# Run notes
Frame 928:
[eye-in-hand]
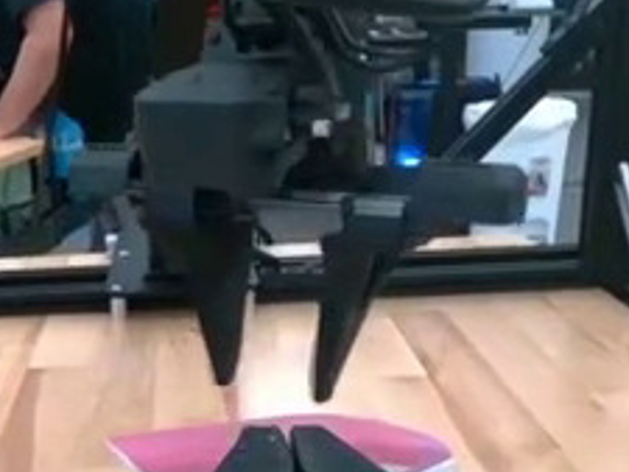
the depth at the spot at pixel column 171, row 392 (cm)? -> 61.0 cm.
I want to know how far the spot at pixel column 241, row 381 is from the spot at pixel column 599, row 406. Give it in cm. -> 23.5 cm.
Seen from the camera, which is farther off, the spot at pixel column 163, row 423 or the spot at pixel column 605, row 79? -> The spot at pixel column 605, row 79.
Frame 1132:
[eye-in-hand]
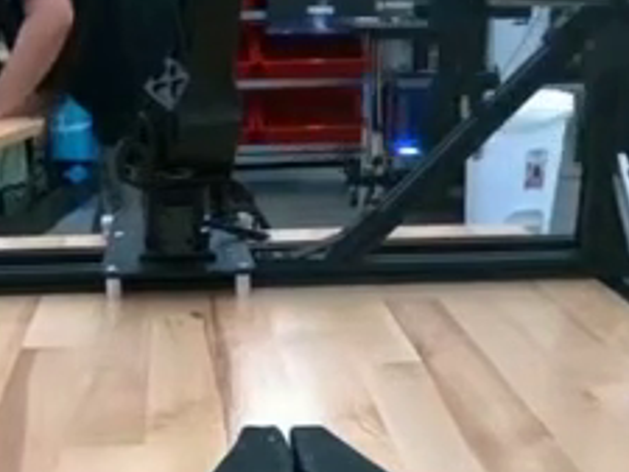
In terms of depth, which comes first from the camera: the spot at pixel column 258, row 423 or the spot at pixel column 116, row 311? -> The spot at pixel column 258, row 423.
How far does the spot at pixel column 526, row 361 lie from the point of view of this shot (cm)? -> 64.5 cm.
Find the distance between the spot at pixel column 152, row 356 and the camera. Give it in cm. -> 63.9 cm.
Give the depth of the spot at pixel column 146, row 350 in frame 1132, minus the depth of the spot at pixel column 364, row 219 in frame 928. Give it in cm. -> 32.3 cm.
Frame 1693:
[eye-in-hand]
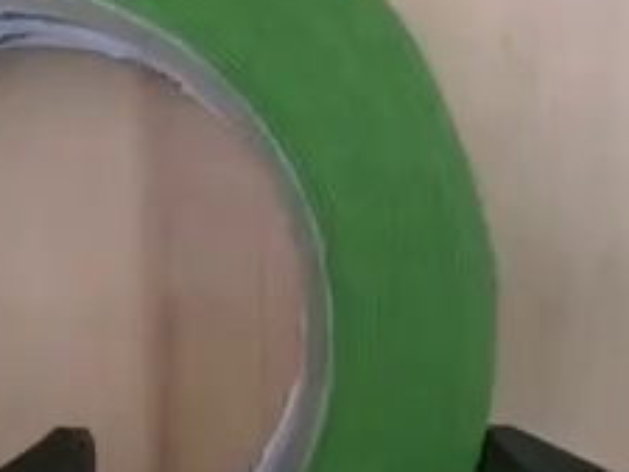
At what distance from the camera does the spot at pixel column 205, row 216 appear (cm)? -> 12.5 cm.
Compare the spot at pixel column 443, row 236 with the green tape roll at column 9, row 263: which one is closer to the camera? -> The spot at pixel column 443, row 236.
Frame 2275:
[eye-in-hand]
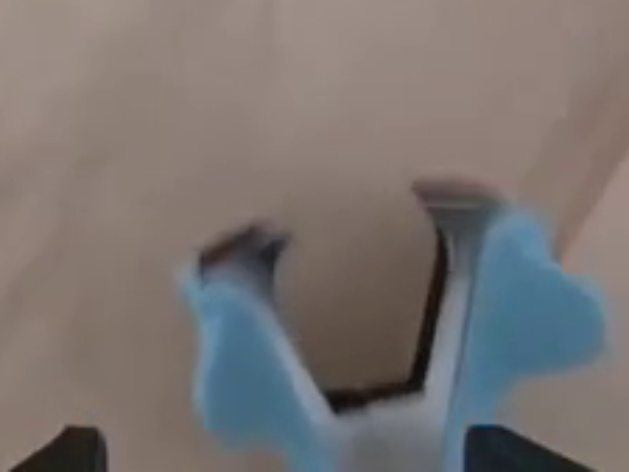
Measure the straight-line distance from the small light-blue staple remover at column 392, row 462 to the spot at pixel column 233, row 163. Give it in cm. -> 4.8 cm.
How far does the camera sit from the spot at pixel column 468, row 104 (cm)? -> 13.8 cm.
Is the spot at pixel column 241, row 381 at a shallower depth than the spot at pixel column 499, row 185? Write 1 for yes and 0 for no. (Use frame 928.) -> 0
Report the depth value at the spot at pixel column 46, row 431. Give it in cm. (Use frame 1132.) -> 52.2 cm.
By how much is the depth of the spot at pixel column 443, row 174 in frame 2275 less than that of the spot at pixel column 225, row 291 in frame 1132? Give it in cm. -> 64.5 cm.
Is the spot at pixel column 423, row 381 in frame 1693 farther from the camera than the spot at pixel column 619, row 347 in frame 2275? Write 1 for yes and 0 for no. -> 0
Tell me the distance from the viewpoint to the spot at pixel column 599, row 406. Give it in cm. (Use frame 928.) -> 58.9 cm.
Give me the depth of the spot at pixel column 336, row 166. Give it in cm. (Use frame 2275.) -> 13.5 cm.
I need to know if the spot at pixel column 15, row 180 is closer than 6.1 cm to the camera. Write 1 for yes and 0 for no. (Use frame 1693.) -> 0
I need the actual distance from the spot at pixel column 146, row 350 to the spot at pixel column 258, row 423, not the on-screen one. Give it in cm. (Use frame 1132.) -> 14.5 cm.
